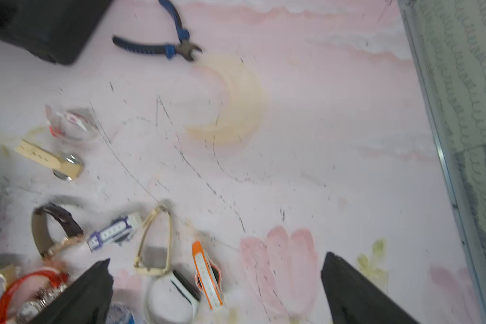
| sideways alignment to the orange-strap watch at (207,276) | Left: 0.4 in |
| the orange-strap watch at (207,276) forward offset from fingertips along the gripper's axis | 4.0 in |
